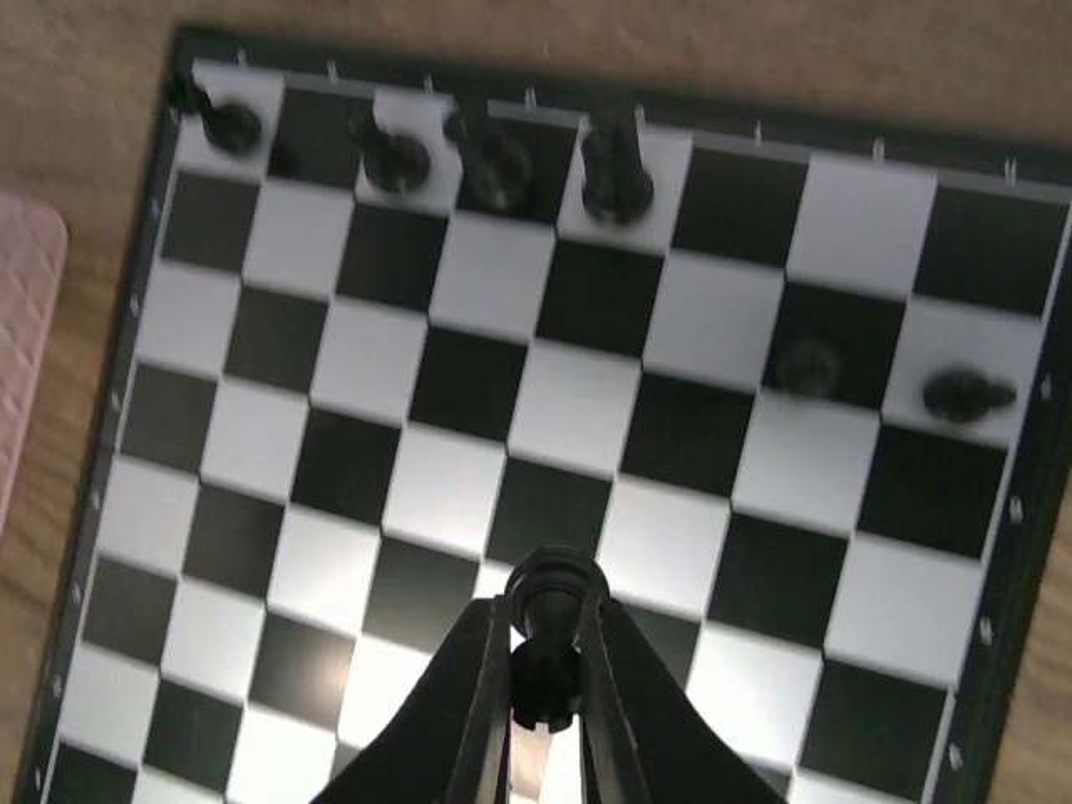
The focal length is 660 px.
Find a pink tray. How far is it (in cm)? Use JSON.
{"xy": [30, 226], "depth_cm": 22.1}
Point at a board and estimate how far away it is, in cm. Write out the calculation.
Pixel: (374, 394)
Opposite edges: (101, 412), (1047, 542)
Apparent size = sqrt((1047 - 101)**2 + (542 - 412)**2) = 955 px
Physical size ~ 27.7 cm
Distance = focal length * physical size / apparent size = 660 * 27.7 / 955 = 19.1 cm
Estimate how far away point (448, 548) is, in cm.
18.9
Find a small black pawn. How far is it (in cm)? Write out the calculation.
Pixel: (958, 394)
Opposite edges: (958, 422), (978, 372)
Apparent size = sqrt((978 - 958)**2 + (422 - 372)**2) = 54 px
Physical size ~ 1.3 cm
Distance = focal length * physical size / apparent size = 660 * 1.3 / 54 = 15.9 cm
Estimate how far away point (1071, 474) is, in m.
0.171
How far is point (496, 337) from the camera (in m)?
0.187
